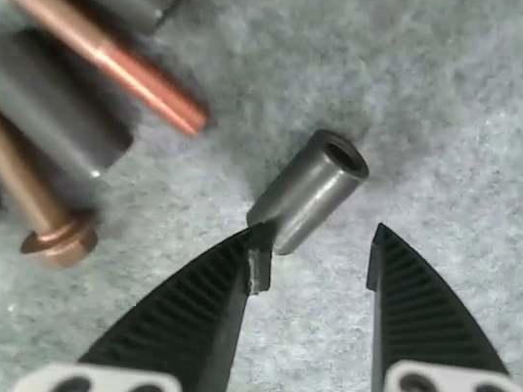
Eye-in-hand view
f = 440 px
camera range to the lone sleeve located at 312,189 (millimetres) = 112
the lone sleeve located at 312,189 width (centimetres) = 1.8
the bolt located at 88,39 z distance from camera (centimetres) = 9.6
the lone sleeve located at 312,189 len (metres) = 0.030
